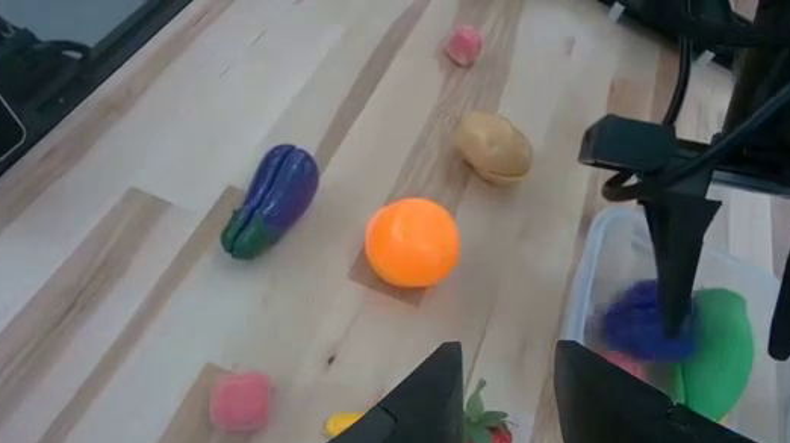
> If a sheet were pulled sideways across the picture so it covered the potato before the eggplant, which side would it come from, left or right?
Right.
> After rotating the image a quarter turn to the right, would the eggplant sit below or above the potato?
Above.
